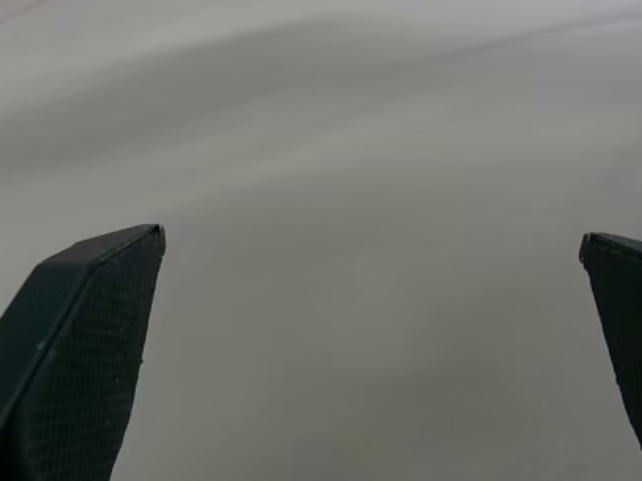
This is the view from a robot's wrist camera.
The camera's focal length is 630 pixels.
Range to the spot at (78,358)? -> 3 inches
What is the distance between the camera and the spot at (615,302)? -> 4 inches
Please determine how far apart the spot at (78,358) and the spot at (360,112) are. -> 9 inches
Tell me how far into the scene the spot at (360,112) sits, measured from the camera. -> 11 inches
Of the two, the spot at (223,131) and the spot at (30,3), which one is farther back? -> the spot at (30,3)
Is the spot at (432,54) nearer than 20 inches to the camera or not? Write 1 for yes and 0 for no. -> 1
what's the real distance the spot at (336,101) to the spot at (615,302) -> 8 inches
How far into the scene is the spot at (336,101), counting from the camera? -> 11 inches
